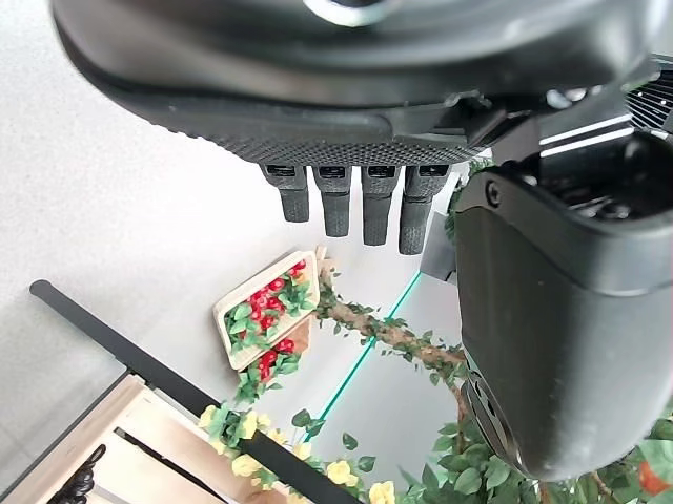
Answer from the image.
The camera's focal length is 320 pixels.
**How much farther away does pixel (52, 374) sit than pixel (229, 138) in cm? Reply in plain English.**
64.6 cm.

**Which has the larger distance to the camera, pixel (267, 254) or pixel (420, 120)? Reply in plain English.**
I think pixel (267, 254).

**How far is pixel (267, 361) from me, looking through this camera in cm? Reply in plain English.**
Maybe 139.4 cm.

